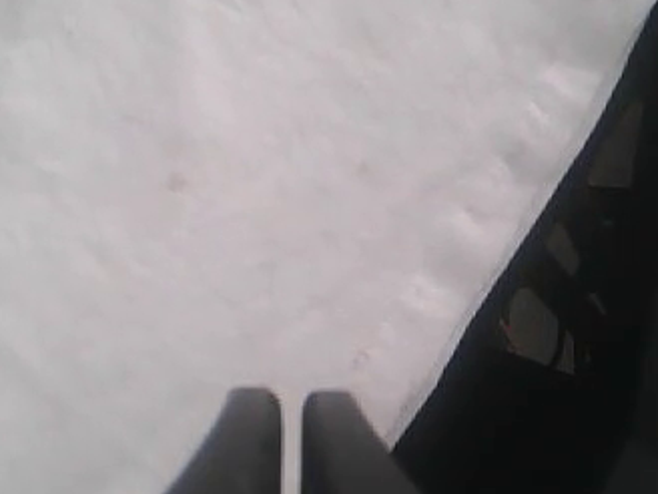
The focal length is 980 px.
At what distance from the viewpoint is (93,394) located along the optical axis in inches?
9.54

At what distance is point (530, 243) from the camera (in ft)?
1.099

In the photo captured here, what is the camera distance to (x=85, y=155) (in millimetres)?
245

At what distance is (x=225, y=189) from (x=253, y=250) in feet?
0.059

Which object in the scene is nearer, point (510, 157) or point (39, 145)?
point (39, 145)

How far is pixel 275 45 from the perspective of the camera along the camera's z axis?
0.904 ft

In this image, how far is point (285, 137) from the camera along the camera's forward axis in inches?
10.88

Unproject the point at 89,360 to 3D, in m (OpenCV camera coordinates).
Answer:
(-0.059, 0.028, 0.242)

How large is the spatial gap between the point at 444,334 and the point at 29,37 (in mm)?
149

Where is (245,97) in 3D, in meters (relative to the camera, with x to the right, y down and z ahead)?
(-0.023, -0.041, 0.270)

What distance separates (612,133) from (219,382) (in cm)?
20.7

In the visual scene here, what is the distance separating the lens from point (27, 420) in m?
0.233

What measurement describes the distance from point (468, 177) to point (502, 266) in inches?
1.26

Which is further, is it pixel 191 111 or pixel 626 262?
pixel 626 262

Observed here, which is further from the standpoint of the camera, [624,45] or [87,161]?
[624,45]

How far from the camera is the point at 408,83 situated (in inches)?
11.83

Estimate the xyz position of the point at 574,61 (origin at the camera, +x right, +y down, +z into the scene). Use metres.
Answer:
(0.084, -0.063, 0.339)

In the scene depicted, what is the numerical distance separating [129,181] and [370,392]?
9.3 cm

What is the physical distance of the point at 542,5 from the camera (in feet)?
1.082

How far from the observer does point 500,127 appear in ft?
1.052
